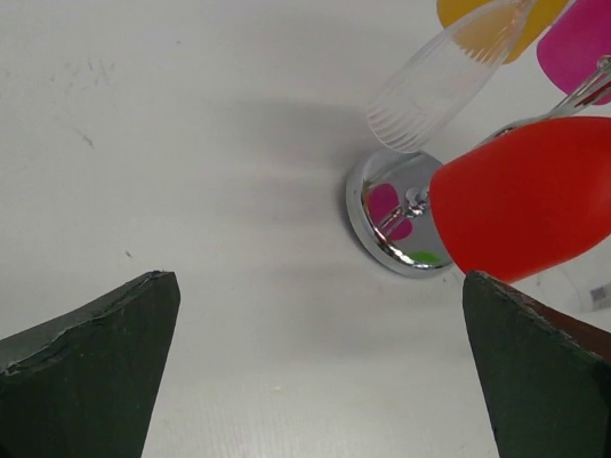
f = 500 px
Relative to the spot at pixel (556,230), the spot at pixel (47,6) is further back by 0.244 m.
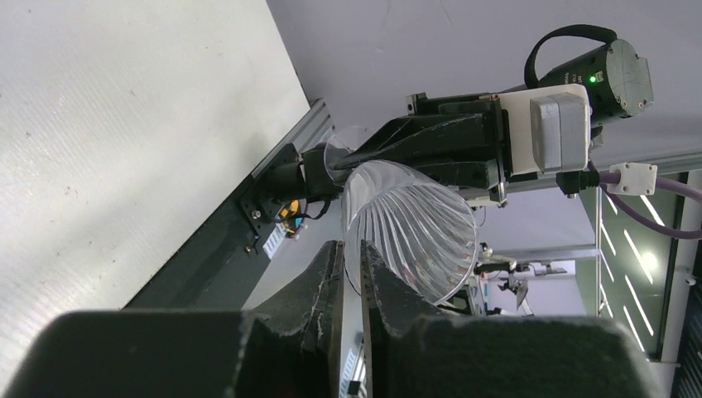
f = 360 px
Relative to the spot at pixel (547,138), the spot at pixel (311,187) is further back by 0.331 m.
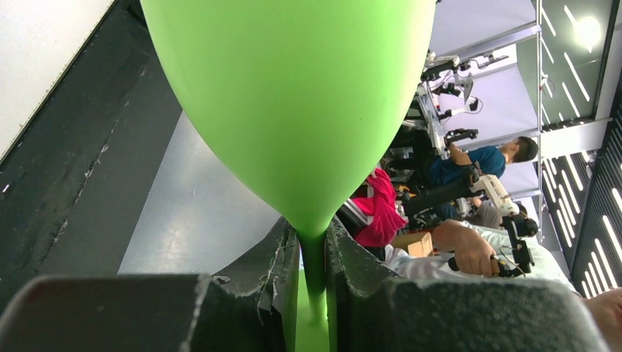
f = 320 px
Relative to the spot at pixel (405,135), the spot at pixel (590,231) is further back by 0.902 m.
